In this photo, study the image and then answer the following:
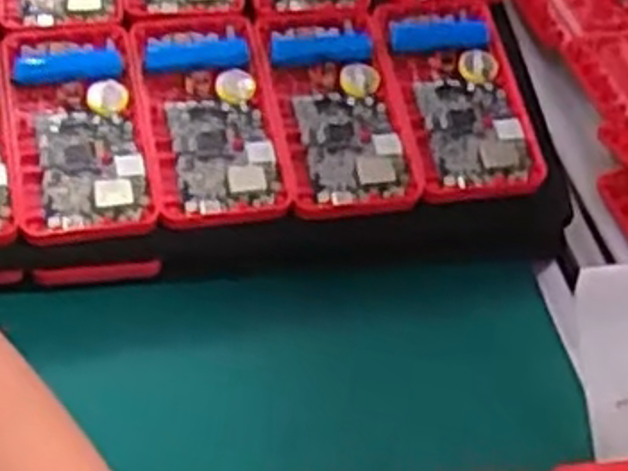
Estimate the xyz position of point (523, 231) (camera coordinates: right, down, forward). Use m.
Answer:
(0.102, -0.002, 0.549)

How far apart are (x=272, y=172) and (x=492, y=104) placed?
4.77 inches

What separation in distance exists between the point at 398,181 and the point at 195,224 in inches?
3.80

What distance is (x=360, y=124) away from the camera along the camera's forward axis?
1.788ft

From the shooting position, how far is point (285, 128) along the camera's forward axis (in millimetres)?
537

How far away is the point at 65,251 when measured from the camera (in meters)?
0.499

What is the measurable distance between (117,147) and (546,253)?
0.714 ft

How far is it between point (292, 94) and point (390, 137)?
0.053 meters

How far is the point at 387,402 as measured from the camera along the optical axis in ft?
1.675

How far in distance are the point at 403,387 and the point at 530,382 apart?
6.0 cm

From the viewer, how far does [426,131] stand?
545 millimetres

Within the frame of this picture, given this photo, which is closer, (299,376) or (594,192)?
(299,376)

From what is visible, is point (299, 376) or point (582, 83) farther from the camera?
point (582, 83)

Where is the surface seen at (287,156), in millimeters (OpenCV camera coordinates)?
(-13, -37, 529)

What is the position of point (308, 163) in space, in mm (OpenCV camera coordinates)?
(-3, -34, 531)

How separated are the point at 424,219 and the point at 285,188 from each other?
68 millimetres

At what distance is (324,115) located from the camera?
54.6 centimetres

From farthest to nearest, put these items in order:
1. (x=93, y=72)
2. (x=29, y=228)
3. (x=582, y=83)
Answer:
1. (x=582, y=83)
2. (x=93, y=72)
3. (x=29, y=228)

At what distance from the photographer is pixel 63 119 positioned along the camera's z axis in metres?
0.524

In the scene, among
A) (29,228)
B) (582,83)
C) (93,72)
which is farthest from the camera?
(582,83)

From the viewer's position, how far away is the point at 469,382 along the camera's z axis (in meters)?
0.519

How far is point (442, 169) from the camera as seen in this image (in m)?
0.536

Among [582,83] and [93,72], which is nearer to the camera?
[93,72]
